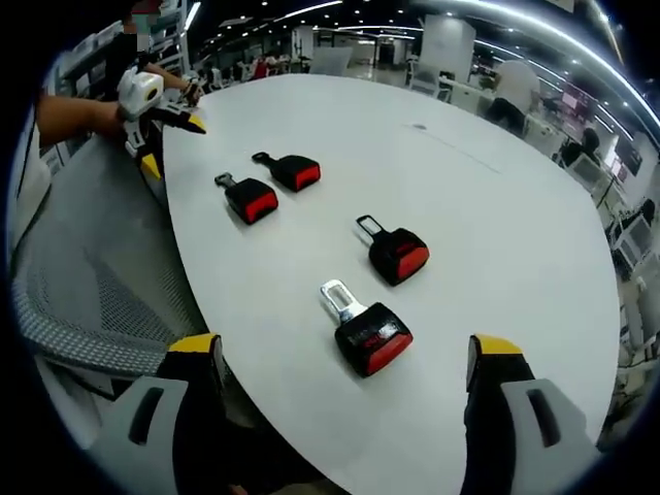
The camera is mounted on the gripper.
<question>Tell me how far into the scene the spot at (243, 102) sits, measured from the camera. (in centimeters) Roughly is fine.</question>
<answer>65</answer>
<question>Can you estimate how far the spot at (243, 102) is from the spot at (304, 433) in centimeters? Roughly is fine.</question>
<answer>94</answer>
<question>Of the two, the spot at (345, 423) and the spot at (427, 251), which is closest to the camera?</question>
<answer>spot at (345, 423)</answer>
<question>How distant is the spot at (395, 134) from the spot at (427, 251) in centimeters? Roughly is fine.</question>
<answer>40</answer>
